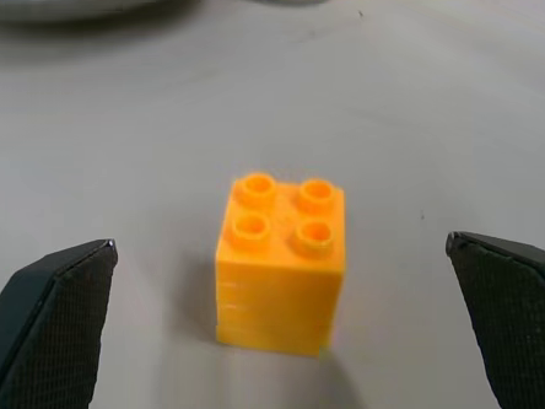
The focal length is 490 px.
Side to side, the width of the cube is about 3 centimetres.
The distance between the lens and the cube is 12 centimetres.
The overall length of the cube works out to 5 centimetres.
